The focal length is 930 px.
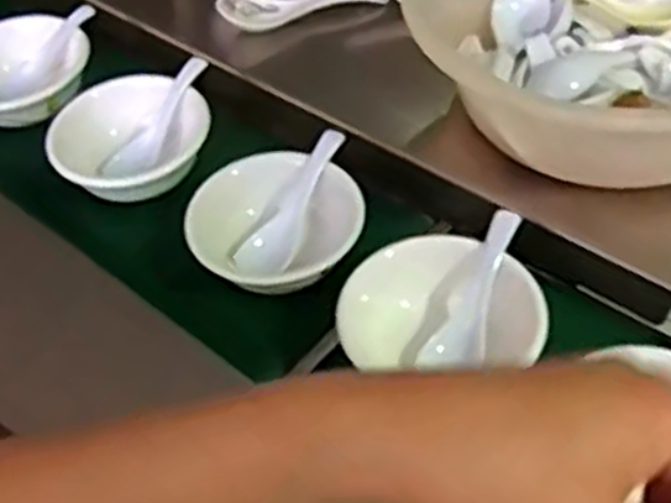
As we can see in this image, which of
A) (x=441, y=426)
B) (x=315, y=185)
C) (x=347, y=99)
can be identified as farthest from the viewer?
(x=347, y=99)

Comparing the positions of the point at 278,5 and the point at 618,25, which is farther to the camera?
the point at 278,5

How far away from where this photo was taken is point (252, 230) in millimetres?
617

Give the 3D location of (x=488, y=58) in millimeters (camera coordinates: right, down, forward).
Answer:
(103, -130, 634)

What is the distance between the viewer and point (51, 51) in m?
0.754

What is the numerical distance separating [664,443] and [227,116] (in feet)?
1.523

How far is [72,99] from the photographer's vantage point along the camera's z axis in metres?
0.690

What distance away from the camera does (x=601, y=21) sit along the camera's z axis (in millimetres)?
659

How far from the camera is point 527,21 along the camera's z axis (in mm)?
677

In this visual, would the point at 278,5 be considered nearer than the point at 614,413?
No

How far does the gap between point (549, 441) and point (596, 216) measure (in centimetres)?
37.0

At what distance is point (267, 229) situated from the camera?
24.20 inches

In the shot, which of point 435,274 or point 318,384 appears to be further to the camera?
point 435,274

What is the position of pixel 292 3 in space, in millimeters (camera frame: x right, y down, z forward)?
(-35, -199, 744)

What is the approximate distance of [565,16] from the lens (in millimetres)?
659

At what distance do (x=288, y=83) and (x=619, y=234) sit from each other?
305 millimetres

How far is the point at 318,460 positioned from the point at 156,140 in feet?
1.513

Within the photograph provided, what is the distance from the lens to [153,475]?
265 millimetres

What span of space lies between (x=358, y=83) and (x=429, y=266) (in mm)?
265

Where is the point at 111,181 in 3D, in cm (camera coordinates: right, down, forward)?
(-15.7, -4.9, 64.7)

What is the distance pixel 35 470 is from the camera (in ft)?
0.891

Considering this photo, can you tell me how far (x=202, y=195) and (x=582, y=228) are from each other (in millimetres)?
246

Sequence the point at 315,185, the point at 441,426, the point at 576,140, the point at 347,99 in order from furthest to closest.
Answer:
the point at 347,99 > the point at 315,185 > the point at 576,140 > the point at 441,426
